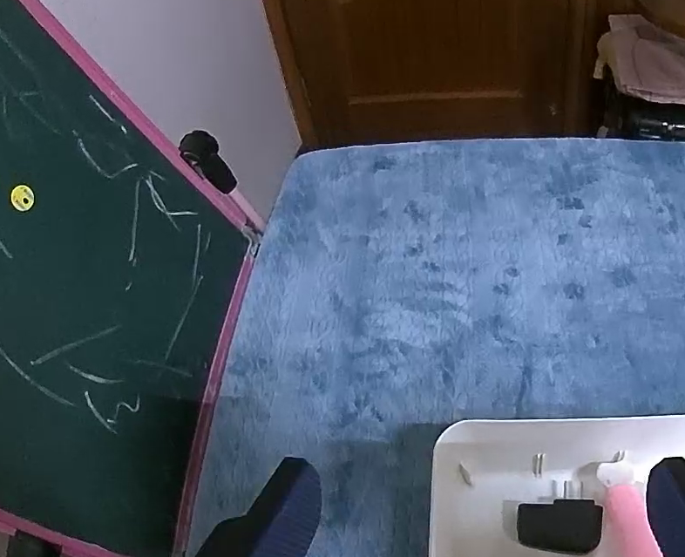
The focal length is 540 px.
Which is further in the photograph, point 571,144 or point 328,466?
point 571,144

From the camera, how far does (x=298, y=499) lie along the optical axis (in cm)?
10.9

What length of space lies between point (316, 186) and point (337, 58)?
100.1 centimetres

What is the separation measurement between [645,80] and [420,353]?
0.894 m

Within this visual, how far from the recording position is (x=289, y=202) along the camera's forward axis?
60.5 cm

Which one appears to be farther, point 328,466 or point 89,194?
point 89,194

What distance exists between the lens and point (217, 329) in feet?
2.239

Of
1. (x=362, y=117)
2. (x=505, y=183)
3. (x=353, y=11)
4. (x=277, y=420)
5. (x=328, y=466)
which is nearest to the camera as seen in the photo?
(x=328, y=466)

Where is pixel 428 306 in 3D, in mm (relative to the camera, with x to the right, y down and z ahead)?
(76, 25, 469)

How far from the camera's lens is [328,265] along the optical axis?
0.529 meters

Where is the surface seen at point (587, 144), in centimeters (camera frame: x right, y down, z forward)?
(27.6, -16.2, 56.2)

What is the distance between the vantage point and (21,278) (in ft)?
1.521

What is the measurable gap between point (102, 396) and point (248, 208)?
0.350 m

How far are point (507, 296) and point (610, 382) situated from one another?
120 mm

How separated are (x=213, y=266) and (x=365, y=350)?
32.0 centimetres

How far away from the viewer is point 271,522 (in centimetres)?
9.5

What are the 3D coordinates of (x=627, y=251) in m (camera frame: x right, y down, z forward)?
(0.264, -0.029, 0.453)

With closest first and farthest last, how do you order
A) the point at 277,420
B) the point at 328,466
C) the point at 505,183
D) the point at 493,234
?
the point at 328,466 → the point at 277,420 → the point at 493,234 → the point at 505,183

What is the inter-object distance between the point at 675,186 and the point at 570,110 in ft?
3.352

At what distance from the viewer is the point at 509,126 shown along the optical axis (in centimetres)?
150.2

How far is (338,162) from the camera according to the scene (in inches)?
24.98

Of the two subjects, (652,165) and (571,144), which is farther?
(571,144)

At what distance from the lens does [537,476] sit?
345 millimetres
